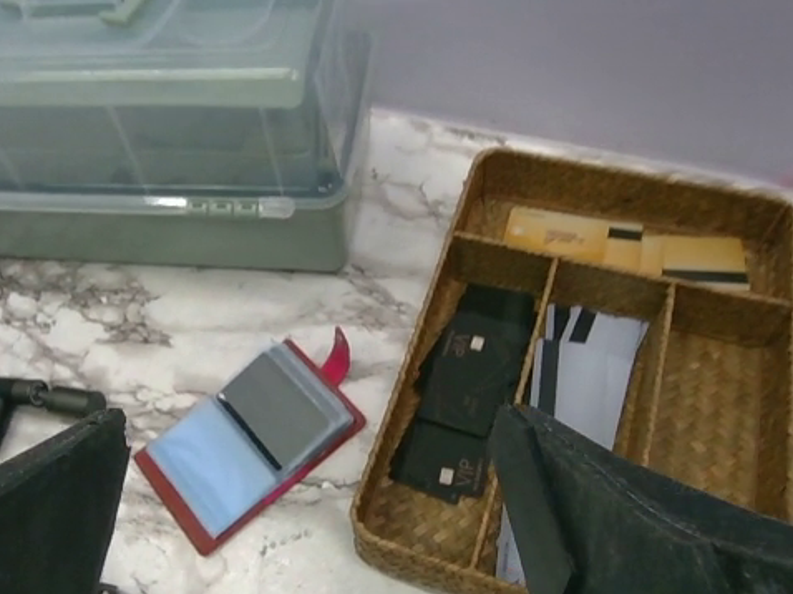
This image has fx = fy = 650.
Prompt: Measure the gap from the fingertips to the wicker tray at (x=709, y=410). Measure in centimeters. Digits only.
Response: 43.7

Prompt: Measure the gap from the fingertips to the card holder at (x=252, y=438). Measure in centimeters. Digits only.
Response: 36.1

